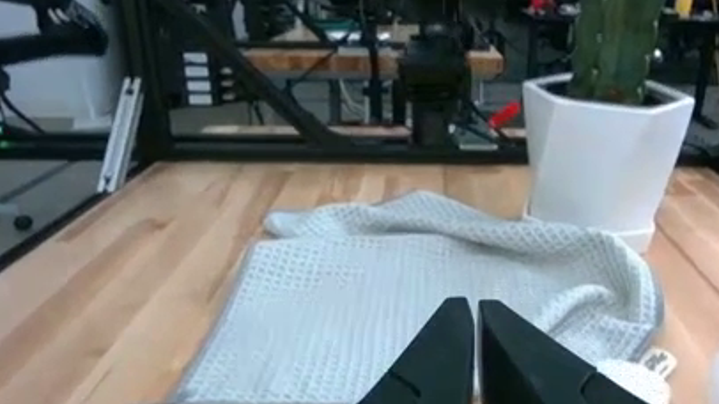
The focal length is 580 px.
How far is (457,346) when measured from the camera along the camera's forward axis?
82 millimetres

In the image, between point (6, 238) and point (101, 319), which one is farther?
point (6, 238)

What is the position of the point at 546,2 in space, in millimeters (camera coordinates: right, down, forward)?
(1389, -1478, 4171)

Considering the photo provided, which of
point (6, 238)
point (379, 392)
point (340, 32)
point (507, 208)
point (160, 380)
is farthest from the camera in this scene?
point (6, 238)

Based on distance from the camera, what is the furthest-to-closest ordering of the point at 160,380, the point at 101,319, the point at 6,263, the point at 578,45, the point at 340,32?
the point at 340,32 > the point at 6,263 > the point at 578,45 > the point at 101,319 > the point at 160,380

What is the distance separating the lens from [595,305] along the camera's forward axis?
0.397 meters

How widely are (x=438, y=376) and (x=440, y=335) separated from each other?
0.014m

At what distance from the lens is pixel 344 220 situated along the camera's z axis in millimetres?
547

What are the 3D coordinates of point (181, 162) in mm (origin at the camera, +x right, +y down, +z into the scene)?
(-228, -51, 789)

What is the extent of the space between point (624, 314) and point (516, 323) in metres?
0.347

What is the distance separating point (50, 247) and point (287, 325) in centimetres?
27.1

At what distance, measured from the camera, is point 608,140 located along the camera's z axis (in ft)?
1.445

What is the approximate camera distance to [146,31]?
722 millimetres

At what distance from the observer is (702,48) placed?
12.893 ft

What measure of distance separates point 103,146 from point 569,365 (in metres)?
0.806

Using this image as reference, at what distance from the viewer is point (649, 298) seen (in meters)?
0.388

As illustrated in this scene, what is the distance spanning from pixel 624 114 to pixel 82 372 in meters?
0.418

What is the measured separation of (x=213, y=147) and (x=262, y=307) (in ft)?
1.300

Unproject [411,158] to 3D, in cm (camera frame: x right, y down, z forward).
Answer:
(7.0, -5.6, 74.7)

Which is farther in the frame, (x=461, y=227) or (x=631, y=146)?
(x=461, y=227)

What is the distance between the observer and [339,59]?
1750 mm

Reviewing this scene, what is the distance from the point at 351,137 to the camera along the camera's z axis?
0.787 metres

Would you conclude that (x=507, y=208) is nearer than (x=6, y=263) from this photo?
No
